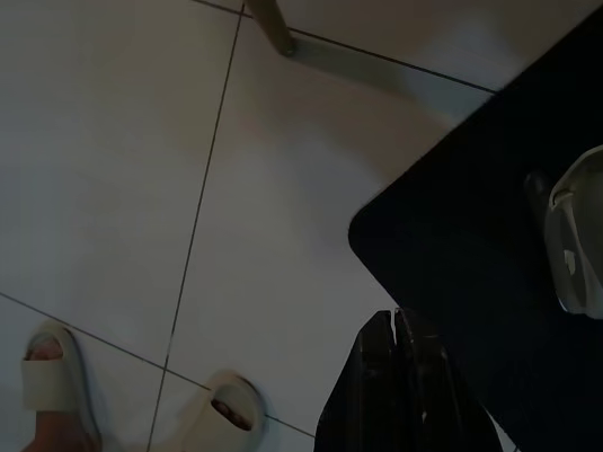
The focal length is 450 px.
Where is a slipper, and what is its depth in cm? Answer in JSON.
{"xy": [215, 442], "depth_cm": 64.7}
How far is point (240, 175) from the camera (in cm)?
60.8
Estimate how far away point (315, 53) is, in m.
0.56
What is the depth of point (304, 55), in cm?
55.8
